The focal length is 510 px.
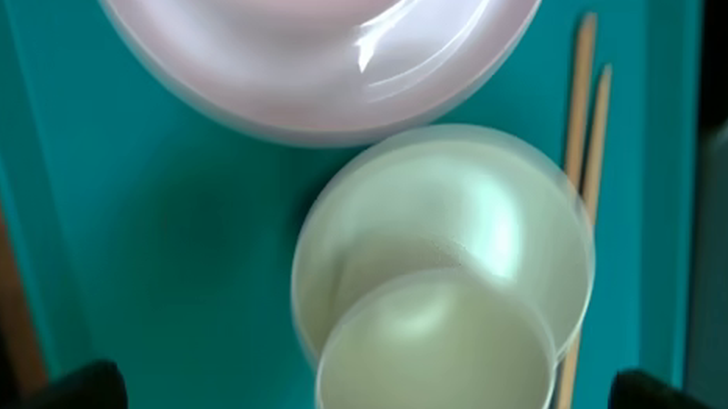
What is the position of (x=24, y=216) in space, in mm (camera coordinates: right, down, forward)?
(-146, 5, 218)

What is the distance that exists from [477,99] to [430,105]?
0.107 ft

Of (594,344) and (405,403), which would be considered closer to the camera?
(405,403)

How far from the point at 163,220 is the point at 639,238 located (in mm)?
229

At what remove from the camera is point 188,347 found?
24.7 cm

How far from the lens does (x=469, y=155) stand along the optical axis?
0.19 metres

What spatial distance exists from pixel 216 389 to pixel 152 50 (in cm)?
16.3

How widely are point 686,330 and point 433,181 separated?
0.16 metres

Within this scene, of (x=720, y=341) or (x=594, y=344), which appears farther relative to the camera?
(x=594, y=344)

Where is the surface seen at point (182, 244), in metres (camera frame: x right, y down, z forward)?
(-0.084, 0.018, 0.235)

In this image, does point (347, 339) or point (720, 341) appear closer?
point (347, 339)

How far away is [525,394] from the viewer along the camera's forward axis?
0.17 meters

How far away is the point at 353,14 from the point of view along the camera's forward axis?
0.689 feet

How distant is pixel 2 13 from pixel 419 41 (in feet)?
0.56

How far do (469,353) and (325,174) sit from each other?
0.10 metres

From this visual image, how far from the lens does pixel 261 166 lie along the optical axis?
22.9 cm

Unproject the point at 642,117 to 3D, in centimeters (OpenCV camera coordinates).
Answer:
(13.0, -4.0, 23.5)

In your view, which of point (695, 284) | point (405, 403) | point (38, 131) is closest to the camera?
point (405, 403)

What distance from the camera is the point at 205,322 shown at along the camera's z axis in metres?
0.24

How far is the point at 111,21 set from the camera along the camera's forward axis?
0.21m

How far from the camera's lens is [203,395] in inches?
9.99

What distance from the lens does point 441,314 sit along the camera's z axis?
22.9 centimetres

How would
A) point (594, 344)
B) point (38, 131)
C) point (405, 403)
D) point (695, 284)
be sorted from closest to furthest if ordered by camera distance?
1. point (405, 403)
2. point (38, 131)
3. point (695, 284)
4. point (594, 344)
